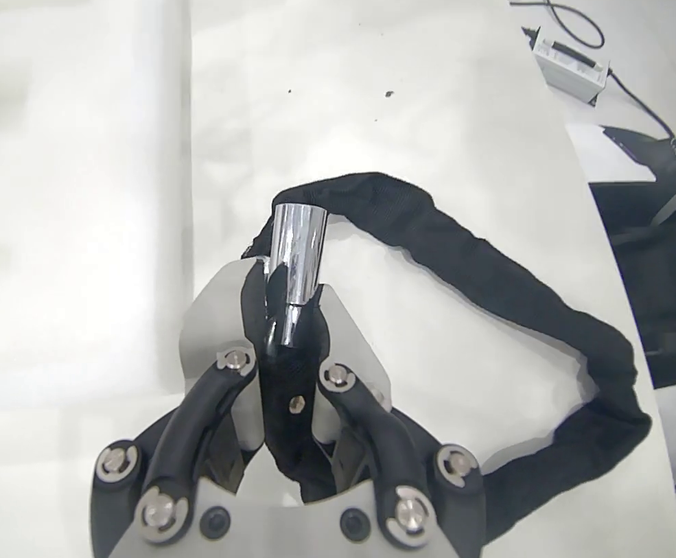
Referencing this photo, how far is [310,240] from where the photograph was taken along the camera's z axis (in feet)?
0.42

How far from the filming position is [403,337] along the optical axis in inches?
7.17

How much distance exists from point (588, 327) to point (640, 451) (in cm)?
8.0

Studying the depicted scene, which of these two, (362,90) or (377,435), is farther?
(362,90)

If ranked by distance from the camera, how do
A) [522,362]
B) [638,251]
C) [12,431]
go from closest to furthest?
[12,431]
[522,362]
[638,251]

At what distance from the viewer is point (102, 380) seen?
0.11 meters

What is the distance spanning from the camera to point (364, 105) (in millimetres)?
226

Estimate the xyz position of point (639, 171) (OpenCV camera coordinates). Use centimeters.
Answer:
(48.7, -17.3, 57.4)

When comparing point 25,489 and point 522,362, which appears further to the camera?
point 522,362

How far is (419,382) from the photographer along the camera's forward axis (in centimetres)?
17.7

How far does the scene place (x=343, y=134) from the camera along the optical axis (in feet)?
0.71

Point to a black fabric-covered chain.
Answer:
[519, 295]

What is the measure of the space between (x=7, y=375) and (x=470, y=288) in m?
0.22

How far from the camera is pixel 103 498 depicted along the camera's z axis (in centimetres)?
5.7

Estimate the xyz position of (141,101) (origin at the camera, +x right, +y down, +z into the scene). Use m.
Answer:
(-0.100, -0.092, 0.156)

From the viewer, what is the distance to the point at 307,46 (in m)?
0.23

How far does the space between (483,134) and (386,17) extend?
12.0cm

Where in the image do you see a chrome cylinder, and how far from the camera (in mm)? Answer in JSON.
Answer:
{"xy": [299, 246], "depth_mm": 126}

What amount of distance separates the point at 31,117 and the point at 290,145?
141mm
